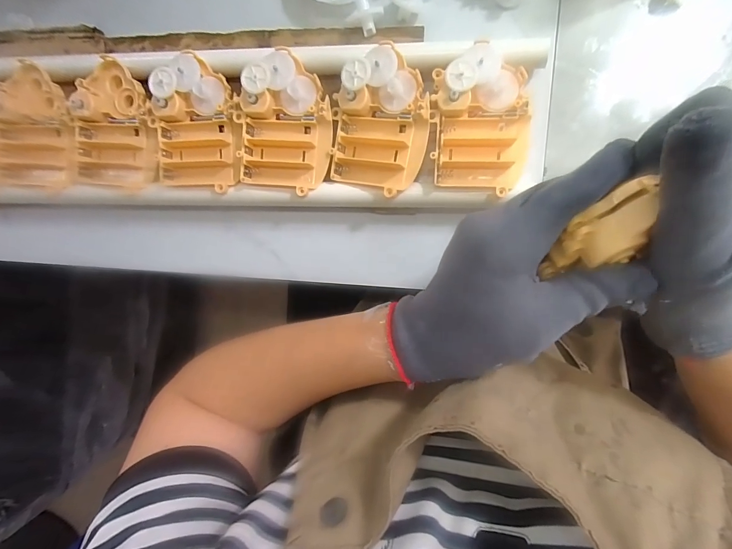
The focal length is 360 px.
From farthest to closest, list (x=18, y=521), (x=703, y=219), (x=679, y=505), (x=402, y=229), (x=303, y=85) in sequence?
(x=18, y=521) > (x=402, y=229) > (x=303, y=85) > (x=679, y=505) > (x=703, y=219)

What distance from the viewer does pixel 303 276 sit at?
0.322 meters

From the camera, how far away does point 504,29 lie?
0.962 feet

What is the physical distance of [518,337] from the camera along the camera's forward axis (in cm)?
16.9

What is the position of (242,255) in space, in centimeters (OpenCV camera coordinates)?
(-11.3, -1.8, 33.4)

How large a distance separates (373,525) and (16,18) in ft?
1.728

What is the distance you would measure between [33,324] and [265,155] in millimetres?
636

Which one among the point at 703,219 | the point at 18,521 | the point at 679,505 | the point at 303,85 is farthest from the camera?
the point at 18,521

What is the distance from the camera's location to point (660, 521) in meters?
0.164

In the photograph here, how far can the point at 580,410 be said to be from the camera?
0.712 ft

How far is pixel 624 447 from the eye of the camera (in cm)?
19.4

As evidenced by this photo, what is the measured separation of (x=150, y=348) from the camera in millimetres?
939

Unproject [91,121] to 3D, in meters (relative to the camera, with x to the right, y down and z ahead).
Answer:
(-0.230, -0.129, 0.306)

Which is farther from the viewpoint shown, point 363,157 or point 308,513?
point 363,157

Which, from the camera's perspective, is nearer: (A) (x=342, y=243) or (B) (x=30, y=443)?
(A) (x=342, y=243)

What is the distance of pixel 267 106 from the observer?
27.9 cm

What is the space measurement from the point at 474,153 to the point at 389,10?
0.134 meters

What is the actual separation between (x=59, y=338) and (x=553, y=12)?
2.957ft

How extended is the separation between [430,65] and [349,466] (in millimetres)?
275

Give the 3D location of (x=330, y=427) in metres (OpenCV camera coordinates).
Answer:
(-0.023, 0.099, 0.238)

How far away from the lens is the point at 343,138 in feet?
0.938

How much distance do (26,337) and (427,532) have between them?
0.768 metres

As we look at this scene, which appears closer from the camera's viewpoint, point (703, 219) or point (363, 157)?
point (703, 219)
